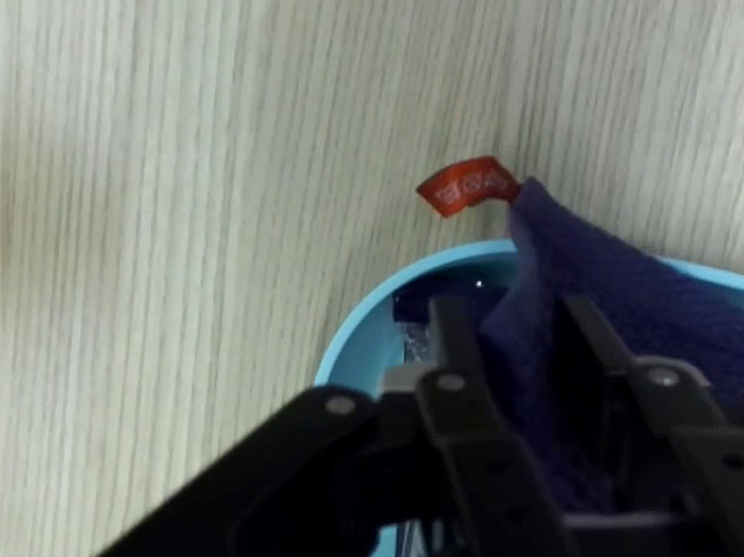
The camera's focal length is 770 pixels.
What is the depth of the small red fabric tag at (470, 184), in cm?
24.1
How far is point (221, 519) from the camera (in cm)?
9.3
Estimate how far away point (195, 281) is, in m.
0.266
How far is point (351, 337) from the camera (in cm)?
22.7
